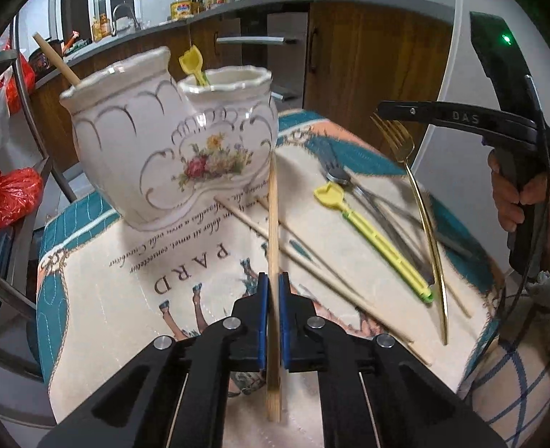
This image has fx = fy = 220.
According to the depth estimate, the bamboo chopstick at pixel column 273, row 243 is 14.7 centimetres from the camera.
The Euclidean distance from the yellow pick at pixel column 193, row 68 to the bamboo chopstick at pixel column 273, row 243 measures 17.1 centimetres.
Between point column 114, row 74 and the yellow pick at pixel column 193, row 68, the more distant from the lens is the yellow pick at pixel column 193, row 68.
